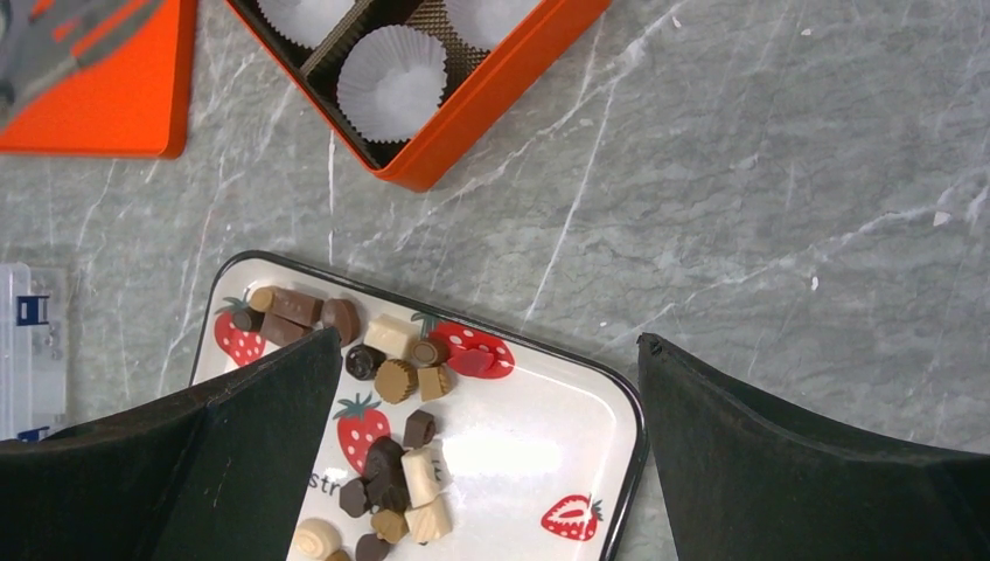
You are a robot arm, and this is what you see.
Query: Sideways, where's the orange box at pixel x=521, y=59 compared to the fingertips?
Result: 1.5 cm right.
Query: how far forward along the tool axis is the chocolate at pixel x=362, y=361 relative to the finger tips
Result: 11.1 cm.
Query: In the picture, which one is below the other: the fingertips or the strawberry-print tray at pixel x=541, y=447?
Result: The strawberry-print tray at pixel x=541, y=447.
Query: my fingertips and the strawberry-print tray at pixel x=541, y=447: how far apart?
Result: 22.1 cm.
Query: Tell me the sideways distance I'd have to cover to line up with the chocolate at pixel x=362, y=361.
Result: 9.9 cm left.
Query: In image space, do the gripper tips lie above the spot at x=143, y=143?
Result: No.
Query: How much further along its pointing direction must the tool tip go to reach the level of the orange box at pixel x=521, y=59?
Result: 23.0 cm.
